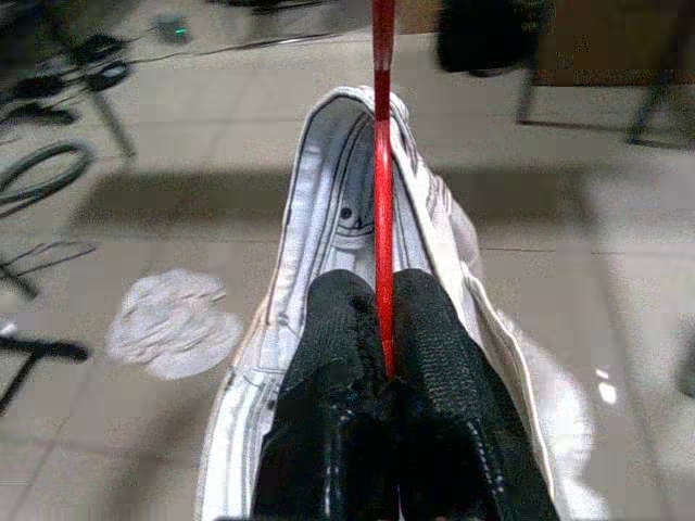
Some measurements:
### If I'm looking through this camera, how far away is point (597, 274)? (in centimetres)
92.3 centimetres

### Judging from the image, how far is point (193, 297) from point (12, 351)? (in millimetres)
437 millimetres

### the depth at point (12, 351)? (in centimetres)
99.9 centimetres

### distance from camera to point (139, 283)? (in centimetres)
104.5 centimetres

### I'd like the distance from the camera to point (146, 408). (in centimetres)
87.7 centimetres

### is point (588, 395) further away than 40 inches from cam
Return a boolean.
False

